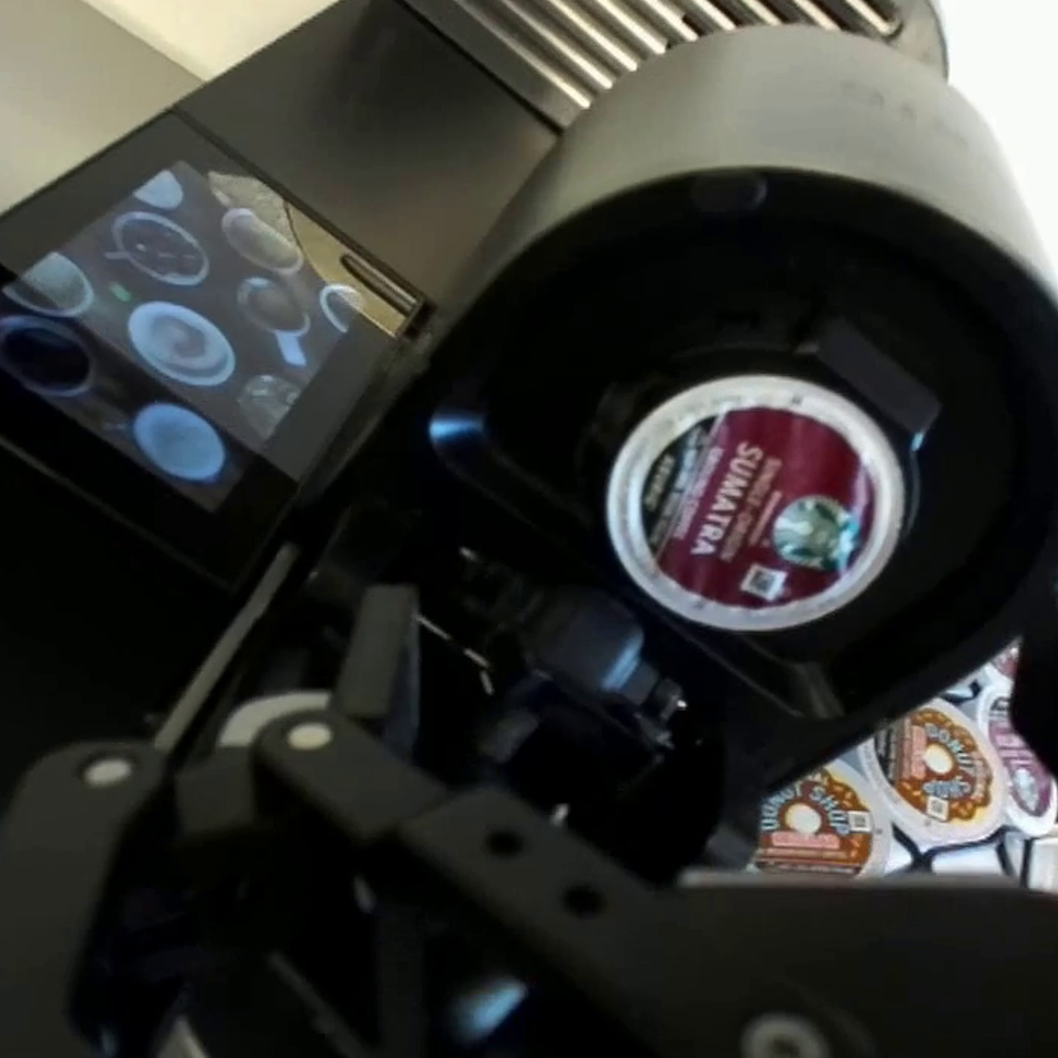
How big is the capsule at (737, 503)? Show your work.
Real span ≈ 5.1 cm
Edges: (604, 503), (906, 503)
Span in pixels = 906 − 604 = 302 px
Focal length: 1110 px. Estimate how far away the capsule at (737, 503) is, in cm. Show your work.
Distance = focal length × real span ÷ span in pixels = 1110 × 5.1 ÷ 302 = 18.7 cm
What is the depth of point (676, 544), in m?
0.20
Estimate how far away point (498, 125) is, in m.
0.41
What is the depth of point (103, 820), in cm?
10.1
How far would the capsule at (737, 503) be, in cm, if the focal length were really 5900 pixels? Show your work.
Distance = focal length × real span ÷ span in pixels = 5900 × 5.1 ÷ 302 = 99.6 cm
